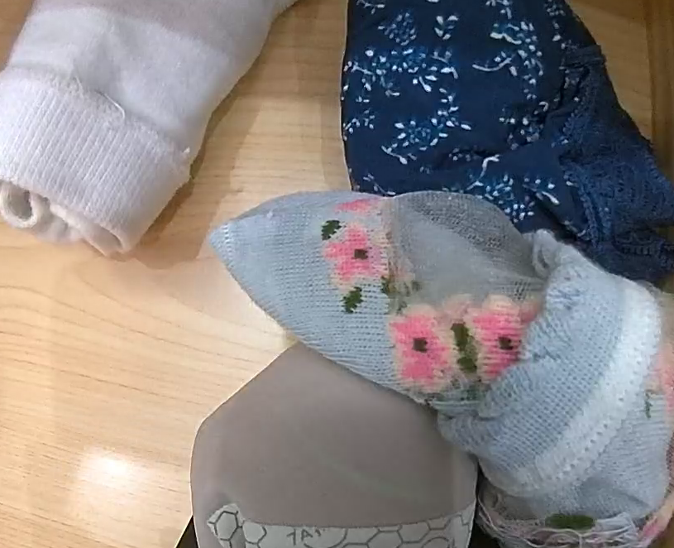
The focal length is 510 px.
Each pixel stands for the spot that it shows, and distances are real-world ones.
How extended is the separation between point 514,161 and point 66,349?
143mm

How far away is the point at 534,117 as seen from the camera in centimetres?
10.9

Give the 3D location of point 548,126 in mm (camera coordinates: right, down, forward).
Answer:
(49, -36, 109)

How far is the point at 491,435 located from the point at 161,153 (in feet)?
0.293

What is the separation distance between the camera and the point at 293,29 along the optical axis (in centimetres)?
15.7

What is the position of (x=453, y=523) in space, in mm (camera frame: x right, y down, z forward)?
(21, 43, 79)

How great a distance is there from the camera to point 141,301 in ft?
0.491

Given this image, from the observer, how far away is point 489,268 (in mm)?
83

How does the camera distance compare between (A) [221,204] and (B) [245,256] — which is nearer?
(B) [245,256]

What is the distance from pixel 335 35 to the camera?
15.6 cm

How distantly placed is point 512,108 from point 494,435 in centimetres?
7.3

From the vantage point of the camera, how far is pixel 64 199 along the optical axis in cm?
10.0

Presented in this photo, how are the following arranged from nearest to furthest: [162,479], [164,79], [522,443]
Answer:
[522,443] → [164,79] → [162,479]

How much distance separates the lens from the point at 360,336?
0.271 feet

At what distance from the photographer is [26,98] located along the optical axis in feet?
0.317

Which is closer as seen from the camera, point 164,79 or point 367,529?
point 367,529

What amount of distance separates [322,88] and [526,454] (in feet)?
0.404

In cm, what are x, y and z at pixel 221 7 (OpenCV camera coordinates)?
(-2.7, -6.7, 11.2)

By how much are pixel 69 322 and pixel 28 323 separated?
18 mm

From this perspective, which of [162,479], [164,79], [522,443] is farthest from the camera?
[162,479]

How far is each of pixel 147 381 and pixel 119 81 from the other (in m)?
0.089

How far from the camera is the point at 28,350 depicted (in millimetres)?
150

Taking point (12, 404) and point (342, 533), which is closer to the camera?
point (342, 533)
